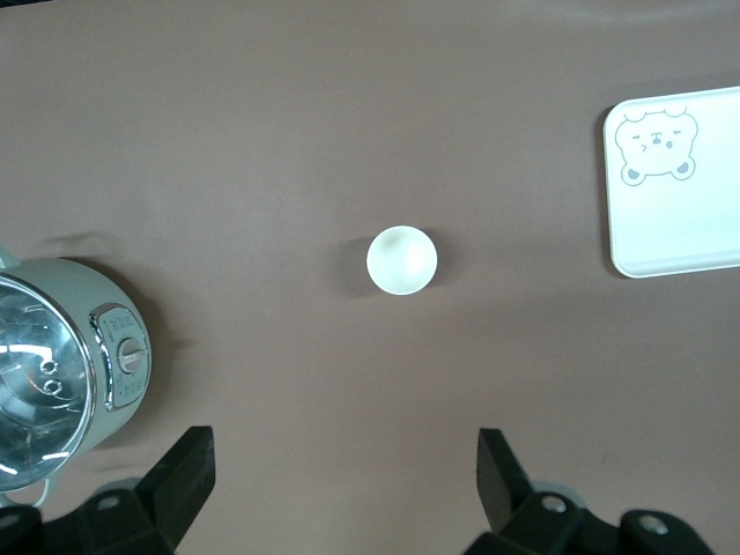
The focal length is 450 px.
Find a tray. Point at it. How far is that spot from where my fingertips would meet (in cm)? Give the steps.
Where the fingertips would meet: pixel (345, 452), depth ≈ 16.4 cm
Tray: pixel (672, 147), depth ≈ 55.9 cm
Forward = object depth - fingertip depth = 55.9 - 16.4 = 39.5 cm
Right of the fingertips ≈ 38.6 cm
Down from the fingertips ≈ -23.2 cm
Total distance = sqrt(forward^2 + right^2 + down^2) = sqrt(39.5^2 + 38.6^2 + (-23.2)^2) = 59.9 cm
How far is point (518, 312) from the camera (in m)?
0.587
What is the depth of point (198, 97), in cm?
56.3
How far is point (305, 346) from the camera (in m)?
0.596
